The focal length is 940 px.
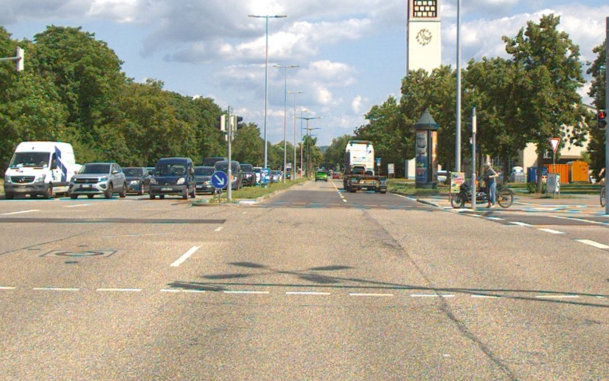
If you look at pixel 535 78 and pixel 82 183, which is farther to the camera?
pixel 535 78

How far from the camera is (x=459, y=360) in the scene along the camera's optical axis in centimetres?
714

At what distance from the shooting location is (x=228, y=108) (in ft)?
116

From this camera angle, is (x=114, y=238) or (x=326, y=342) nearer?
(x=326, y=342)

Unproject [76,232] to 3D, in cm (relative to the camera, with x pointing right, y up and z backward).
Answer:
(-443, -78, -1841)

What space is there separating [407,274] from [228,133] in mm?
24083

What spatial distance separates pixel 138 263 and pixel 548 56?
44234 millimetres

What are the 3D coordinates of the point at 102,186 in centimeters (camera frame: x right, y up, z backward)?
(-874, 19, -4082)

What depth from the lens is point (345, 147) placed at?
7795 cm

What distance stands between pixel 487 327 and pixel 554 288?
274 centimetres

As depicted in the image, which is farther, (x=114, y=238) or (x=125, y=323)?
(x=114, y=238)

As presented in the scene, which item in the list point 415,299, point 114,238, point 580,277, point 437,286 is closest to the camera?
point 415,299

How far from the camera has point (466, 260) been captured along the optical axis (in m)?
14.1

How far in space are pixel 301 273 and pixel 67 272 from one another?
296 centimetres

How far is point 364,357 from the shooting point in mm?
7118

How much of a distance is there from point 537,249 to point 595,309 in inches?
225

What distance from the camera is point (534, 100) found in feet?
170

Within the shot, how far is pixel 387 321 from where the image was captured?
8.80 meters

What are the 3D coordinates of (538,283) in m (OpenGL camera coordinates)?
(2.88, -1.09, -11.53)

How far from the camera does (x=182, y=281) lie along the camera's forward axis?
36.9 feet

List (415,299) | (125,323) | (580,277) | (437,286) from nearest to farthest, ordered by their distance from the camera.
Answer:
(125,323) < (415,299) < (437,286) < (580,277)

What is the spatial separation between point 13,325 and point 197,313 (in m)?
1.71

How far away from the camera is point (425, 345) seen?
25.5 feet
